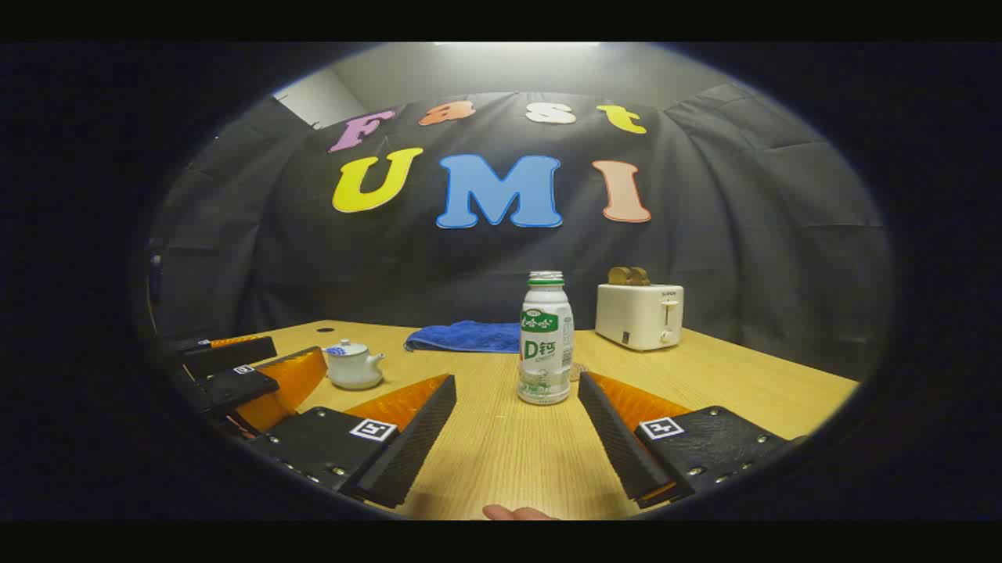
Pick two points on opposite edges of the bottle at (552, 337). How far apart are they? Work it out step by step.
Real span ≈ 6.3 cm
Endpoints: (519, 337), (574, 338)
Apparent span = √((574 - 519)² + (338 - 337)²) = 55 px
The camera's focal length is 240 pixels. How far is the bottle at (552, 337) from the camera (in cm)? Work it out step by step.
Distance = focal length × real span / apparent span = 240 × 6.3 / 55 = 27.5 cm
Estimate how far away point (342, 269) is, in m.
0.666
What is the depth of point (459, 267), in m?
0.652
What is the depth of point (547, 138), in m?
0.581
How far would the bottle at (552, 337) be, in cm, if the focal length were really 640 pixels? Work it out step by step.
Distance = focal length × real span / apparent span = 640 × 6.3 / 55 = 73.3 cm
